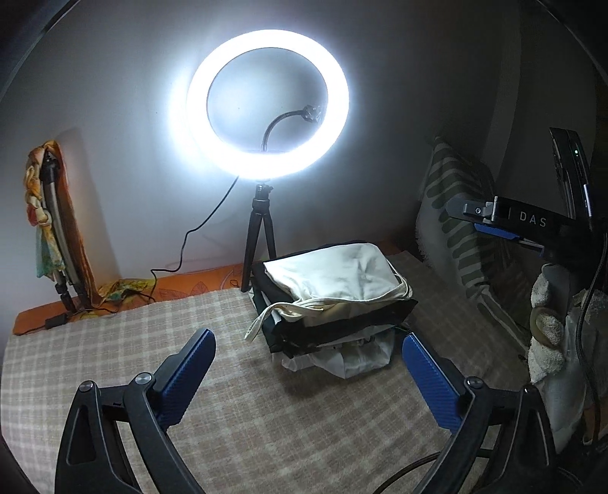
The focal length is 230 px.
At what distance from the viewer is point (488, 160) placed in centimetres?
81.5

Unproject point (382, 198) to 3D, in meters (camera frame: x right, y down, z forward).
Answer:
(0.222, -0.190, 0.649)

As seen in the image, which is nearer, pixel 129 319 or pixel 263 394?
pixel 263 394

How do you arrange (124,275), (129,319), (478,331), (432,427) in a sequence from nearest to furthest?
1. (432,427)
2. (129,319)
3. (124,275)
4. (478,331)

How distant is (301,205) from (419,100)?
1.549ft

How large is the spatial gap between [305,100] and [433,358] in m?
0.42

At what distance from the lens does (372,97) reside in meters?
0.43

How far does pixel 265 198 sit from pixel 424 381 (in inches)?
15.06

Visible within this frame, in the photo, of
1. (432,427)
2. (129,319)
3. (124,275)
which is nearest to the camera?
(432,427)

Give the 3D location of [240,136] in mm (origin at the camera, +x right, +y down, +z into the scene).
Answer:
(-112, -211, 339)

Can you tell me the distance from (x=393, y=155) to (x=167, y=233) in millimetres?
594

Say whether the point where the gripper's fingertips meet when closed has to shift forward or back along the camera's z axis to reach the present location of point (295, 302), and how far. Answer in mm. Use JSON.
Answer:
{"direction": "forward", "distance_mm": 172}

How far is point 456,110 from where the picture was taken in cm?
57.4

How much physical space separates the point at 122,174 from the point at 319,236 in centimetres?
48.5

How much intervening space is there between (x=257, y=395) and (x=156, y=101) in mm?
478

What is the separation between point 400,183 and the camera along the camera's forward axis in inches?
25.59

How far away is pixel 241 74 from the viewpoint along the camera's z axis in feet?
0.90

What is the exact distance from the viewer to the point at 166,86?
0.787 feet

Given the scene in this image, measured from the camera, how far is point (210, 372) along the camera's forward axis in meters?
0.30

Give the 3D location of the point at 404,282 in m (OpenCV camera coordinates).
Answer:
(0.174, 0.035, 0.392)

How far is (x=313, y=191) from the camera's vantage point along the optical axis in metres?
0.52

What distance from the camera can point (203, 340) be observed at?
9.7 centimetres

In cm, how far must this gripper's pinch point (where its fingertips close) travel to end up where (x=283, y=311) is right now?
16.2

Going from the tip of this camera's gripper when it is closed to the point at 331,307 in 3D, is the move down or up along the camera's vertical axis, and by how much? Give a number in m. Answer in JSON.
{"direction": "down", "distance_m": 0.029}

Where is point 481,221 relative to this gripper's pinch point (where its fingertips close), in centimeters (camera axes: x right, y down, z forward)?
(14.6, -6.9, 2.3)

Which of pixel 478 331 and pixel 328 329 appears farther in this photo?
pixel 478 331
